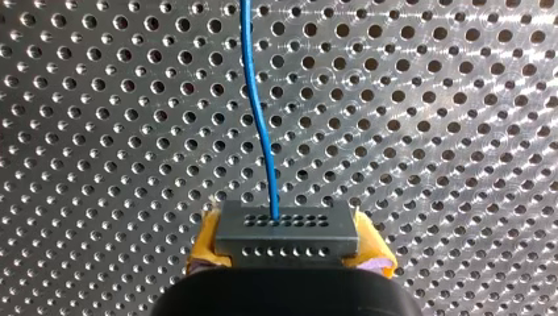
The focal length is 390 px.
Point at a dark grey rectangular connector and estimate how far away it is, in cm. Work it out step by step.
Pixel: (311, 238)
Edges: (216, 234), (357, 234)
Apparent span = 357 - 216 = 141 px
Actual span ≈ 4.1 cm
Depth = focal length · actual span / apparent span = 390 · 4.1 / 141 = 11.3 cm
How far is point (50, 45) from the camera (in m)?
0.26
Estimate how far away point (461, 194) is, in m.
0.29
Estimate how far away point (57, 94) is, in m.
0.27
